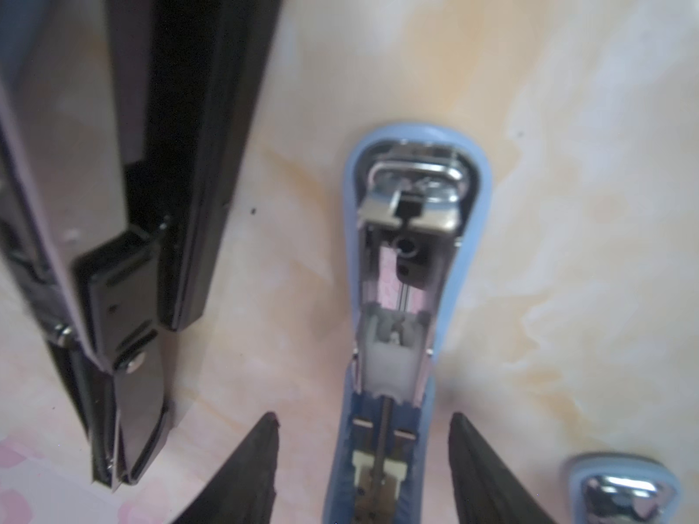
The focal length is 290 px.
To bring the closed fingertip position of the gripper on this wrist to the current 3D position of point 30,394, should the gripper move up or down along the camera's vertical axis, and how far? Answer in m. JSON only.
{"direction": "down", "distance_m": 0.038}

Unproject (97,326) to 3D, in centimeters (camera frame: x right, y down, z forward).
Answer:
(-5.7, 1.4, 6.9)

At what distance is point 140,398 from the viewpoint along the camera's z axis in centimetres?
11.1

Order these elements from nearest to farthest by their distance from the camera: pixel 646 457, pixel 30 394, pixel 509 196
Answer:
pixel 509 196 < pixel 646 457 < pixel 30 394

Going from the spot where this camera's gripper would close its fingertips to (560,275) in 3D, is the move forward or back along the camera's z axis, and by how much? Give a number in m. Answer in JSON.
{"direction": "back", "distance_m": 0.032}

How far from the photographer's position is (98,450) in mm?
133

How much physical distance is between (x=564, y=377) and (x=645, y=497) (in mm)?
46

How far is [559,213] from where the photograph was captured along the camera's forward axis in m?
0.055

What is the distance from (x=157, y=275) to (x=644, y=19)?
0.335 feet

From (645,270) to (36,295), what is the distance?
135 millimetres

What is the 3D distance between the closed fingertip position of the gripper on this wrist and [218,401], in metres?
0.081

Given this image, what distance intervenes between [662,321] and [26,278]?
141mm

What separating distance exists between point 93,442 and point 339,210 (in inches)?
5.76

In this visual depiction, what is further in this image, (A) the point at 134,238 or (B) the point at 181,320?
(B) the point at 181,320

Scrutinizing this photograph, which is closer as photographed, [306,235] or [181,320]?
[306,235]

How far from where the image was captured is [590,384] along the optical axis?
7.6 centimetres

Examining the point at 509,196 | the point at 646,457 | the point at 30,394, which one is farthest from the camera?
the point at 30,394

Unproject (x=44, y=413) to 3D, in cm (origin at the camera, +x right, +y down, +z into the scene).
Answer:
(-23.5, 11.0, 23.7)

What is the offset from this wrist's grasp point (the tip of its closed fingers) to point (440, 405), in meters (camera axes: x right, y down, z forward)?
(0.028, -0.005, 0.004)

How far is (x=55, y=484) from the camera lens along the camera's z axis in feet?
1.170

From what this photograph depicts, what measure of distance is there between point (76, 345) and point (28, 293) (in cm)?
1.8

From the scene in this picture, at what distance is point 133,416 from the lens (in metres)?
0.116

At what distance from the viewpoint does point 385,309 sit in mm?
67

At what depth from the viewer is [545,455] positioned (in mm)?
98

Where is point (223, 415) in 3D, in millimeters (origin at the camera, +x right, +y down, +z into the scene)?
(-63, 72, 150)

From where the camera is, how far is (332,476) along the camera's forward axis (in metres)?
0.080

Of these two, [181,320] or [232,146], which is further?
[181,320]
